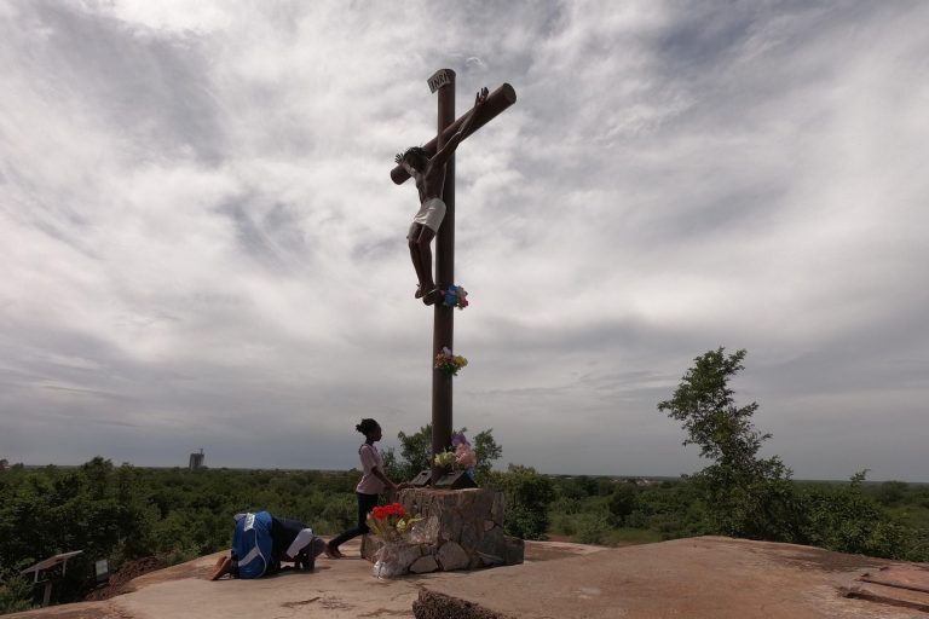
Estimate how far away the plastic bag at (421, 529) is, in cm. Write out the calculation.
Edges: (407, 535), (439, 535)
Actual span ≈ 29.1 cm
Apparent span = 439 - 407 = 32 px
Focal length ≈ 550 px
Distance = focal length · actual span / apparent span = 550 · 29.1 / 32 = 500.2 cm
